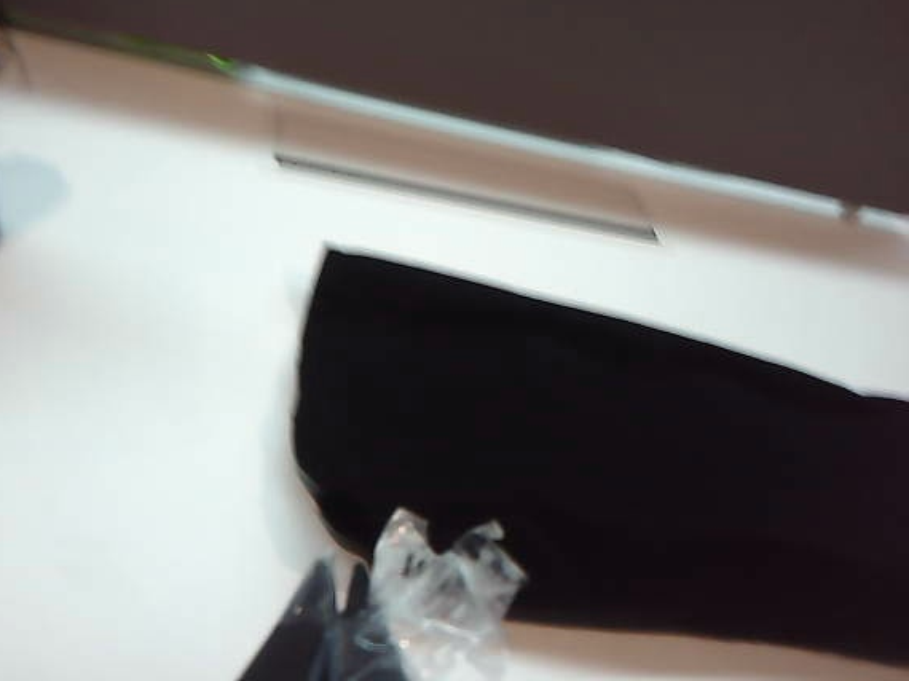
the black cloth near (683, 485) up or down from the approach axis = down
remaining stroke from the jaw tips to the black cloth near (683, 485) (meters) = 0.269
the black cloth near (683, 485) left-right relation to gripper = right
